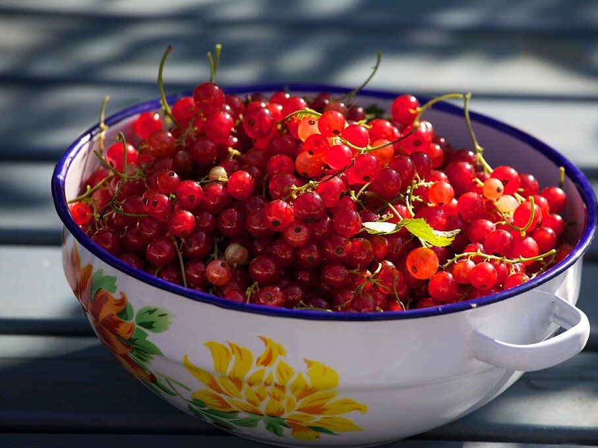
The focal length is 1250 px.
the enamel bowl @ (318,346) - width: 195 mm
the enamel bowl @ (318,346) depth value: 483 mm
